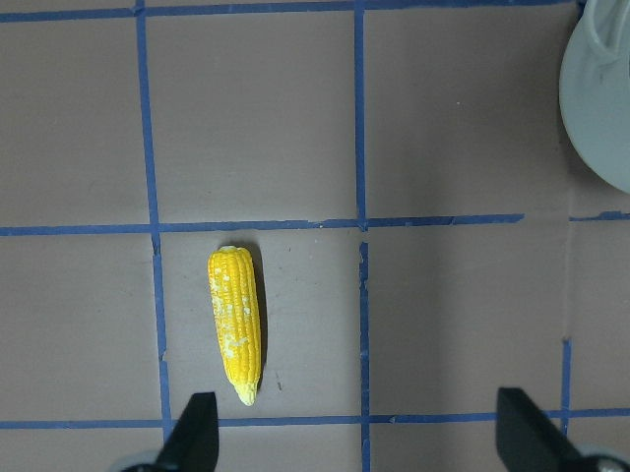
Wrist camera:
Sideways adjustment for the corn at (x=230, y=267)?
Probably 4.2 inches left.
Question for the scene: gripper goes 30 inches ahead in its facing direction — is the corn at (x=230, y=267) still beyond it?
no
